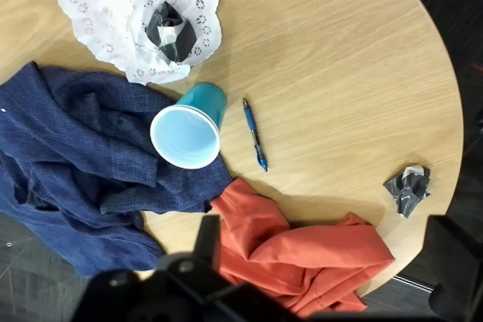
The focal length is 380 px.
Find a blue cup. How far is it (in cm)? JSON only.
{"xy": [186, 123], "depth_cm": 56.0}
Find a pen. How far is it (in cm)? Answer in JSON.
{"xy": [245, 104], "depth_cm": 59.6}
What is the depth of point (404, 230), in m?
0.713
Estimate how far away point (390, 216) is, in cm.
69.6
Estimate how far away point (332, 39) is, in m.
0.518
